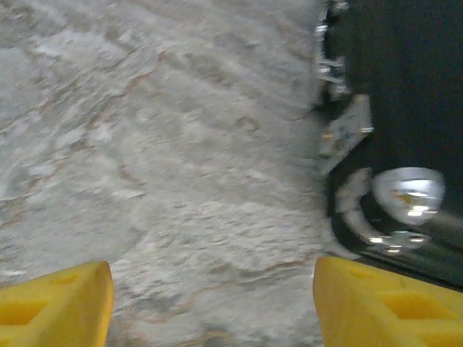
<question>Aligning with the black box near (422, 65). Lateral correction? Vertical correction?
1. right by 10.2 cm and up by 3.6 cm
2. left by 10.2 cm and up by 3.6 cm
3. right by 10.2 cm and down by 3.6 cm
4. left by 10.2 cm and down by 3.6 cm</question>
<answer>1. right by 10.2 cm and up by 3.6 cm</answer>
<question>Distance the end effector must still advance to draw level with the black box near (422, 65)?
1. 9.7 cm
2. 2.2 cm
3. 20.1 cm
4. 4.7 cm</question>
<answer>1. 9.7 cm</answer>
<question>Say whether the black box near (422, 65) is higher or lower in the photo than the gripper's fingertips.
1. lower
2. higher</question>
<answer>2. higher</answer>
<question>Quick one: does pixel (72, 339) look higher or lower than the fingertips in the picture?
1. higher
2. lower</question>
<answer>2. lower</answer>
